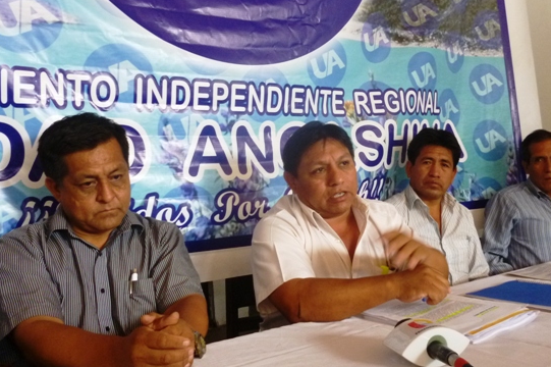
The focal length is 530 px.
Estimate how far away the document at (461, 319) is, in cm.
118.0
